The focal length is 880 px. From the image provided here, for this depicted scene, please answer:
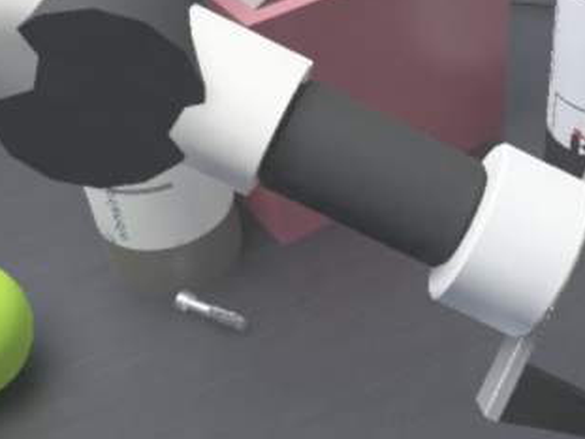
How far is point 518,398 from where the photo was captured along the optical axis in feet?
1.070

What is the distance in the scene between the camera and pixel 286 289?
57.8 centimetres

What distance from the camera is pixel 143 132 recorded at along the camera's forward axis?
1.029ft

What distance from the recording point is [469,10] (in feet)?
1.906

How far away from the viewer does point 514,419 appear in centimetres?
32.7

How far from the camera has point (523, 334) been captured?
1.069 feet

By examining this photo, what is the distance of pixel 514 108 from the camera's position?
696 mm
